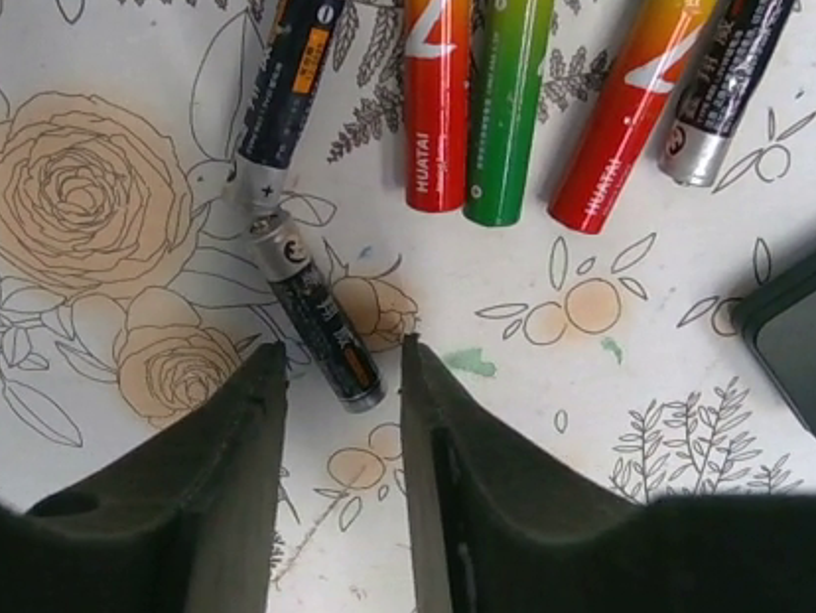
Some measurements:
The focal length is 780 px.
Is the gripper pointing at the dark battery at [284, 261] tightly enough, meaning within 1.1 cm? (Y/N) N
